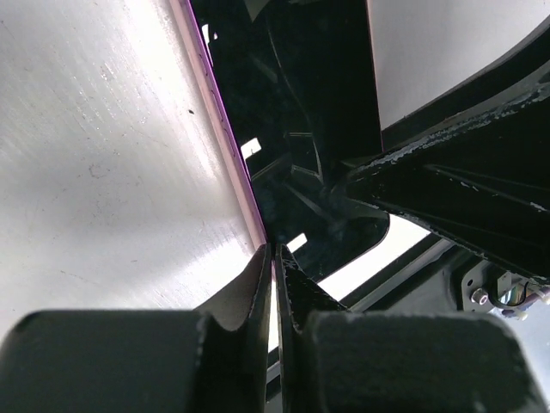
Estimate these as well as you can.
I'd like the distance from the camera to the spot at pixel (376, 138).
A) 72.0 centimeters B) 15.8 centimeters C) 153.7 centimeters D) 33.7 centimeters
B

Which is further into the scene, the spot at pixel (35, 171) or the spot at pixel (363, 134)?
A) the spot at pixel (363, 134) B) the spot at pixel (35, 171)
A

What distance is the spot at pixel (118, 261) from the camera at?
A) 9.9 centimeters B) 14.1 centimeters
B

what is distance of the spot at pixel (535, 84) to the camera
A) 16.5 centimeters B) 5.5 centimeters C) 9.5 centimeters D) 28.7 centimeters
C

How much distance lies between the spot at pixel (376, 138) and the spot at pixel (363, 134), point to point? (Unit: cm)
1.0 centimeters.

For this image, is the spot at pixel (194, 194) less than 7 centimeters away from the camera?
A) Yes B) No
B

